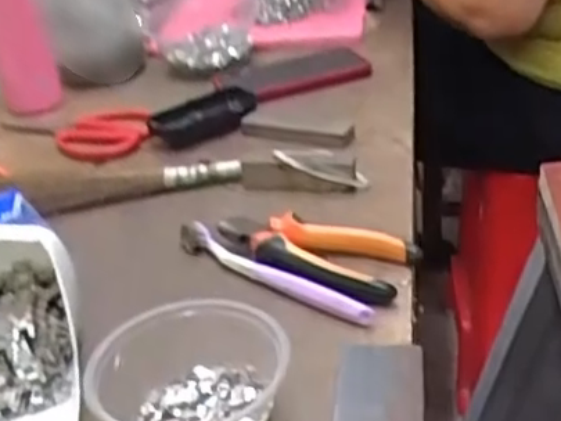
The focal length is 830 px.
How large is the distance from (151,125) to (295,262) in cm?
29.4

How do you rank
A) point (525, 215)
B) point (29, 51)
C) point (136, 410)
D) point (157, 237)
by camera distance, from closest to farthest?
point (136, 410) → point (157, 237) → point (29, 51) → point (525, 215)

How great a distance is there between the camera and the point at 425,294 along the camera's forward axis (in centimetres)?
181.5

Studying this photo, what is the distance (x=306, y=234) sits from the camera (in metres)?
0.60

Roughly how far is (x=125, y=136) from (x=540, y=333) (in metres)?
0.46

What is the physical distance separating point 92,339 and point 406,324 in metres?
0.20

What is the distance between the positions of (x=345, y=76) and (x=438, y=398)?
74.1 centimetres

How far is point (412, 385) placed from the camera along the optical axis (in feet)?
1.54

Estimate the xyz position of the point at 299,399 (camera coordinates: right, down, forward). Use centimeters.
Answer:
(1.1, 10.7, 46.6)

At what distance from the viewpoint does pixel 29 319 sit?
1.659 feet

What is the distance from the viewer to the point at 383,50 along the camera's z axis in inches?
36.98

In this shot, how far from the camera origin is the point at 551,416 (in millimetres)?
929

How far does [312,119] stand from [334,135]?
0.03 metres

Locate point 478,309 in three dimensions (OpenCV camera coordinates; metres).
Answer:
(0.334, 0.167, 1.385)

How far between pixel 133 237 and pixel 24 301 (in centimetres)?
16.0

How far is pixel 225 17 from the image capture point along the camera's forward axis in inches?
41.99

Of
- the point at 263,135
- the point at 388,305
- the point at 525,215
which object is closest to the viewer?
the point at 388,305

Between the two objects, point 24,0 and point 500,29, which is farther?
point 500,29

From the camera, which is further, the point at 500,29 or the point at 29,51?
the point at 500,29

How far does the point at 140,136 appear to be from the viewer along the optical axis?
0.82m

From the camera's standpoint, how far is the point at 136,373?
47.6 centimetres

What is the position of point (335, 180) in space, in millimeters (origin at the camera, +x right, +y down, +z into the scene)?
(46, -25, 688)

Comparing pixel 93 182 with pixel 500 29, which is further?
pixel 500 29
